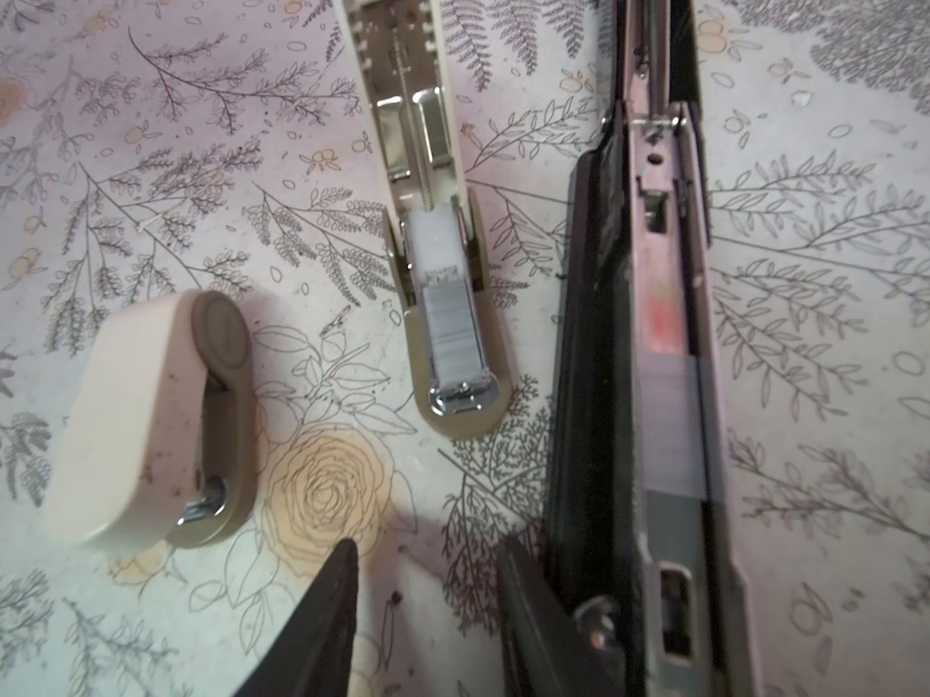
if the hand moves 7 centimetres straight ahead, does it still fall short of the fern-printed table cover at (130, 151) yes
Which way should I jog the tool to line it up with the small white stapler at (153, 475), left or right? left
Operator question: how far should I jog the arm left/right and up/down to center on the fern-printed table cover? (in cm) Roughly is fine. Don't use digits. left thirteen centimetres; up eight centimetres
Along the viewing direction, how far away is the small white stapler at (153, 475)? (in cm) Roughly is fine. Don't use digits. eight centimetres
